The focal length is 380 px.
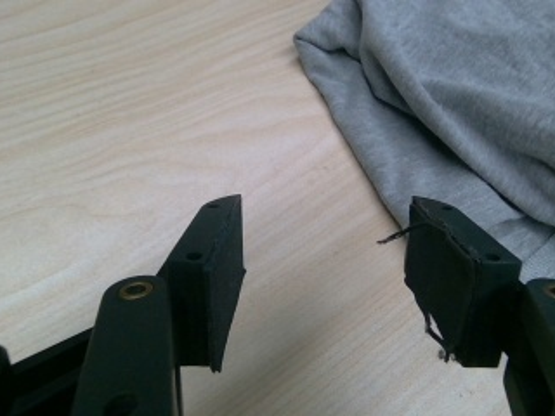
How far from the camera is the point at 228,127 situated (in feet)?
0.58

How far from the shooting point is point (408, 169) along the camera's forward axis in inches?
6.60

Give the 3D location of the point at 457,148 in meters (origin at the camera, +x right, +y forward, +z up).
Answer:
(0.079, 0.162, 0.026)

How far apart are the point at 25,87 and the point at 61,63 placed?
21 mm

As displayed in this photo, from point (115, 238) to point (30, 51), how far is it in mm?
112

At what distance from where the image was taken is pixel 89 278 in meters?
0.14

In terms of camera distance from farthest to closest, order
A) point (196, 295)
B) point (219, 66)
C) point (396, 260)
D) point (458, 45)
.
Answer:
point (219, 66) > point (458, 45) > point (396, 260) > point (196, 295)

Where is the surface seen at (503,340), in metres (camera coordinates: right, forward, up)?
(0.045, 0.072, -0.026)

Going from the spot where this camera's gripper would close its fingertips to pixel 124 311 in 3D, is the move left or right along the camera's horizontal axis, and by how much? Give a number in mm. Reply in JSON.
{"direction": "left", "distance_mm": 41}

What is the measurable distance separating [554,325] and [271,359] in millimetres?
91

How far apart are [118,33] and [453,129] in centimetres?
17.2

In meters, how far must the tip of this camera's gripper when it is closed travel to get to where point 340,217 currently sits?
0.05

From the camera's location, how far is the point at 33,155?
0.16 metres

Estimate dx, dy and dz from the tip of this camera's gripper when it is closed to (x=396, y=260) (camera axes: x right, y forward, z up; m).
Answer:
(0.034, 0.038, -0.014)

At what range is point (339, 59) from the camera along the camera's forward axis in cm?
19.6

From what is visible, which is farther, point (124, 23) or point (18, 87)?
point (124, 23)

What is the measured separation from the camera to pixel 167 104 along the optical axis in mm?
178

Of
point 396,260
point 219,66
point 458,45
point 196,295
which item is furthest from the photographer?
point 219,66

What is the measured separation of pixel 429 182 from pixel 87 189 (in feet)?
0.47

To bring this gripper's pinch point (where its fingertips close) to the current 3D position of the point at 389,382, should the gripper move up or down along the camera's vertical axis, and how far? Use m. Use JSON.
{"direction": "down", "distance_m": 0.053}

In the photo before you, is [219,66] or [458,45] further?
[219,66]

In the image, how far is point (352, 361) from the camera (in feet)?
0.43

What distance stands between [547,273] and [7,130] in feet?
0.78

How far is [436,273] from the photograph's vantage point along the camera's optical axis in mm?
84

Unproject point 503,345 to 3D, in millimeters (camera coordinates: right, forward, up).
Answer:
(45, 72, -27)

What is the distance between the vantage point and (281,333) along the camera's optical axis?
0.13m

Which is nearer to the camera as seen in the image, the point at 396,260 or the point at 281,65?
the point at 396,260
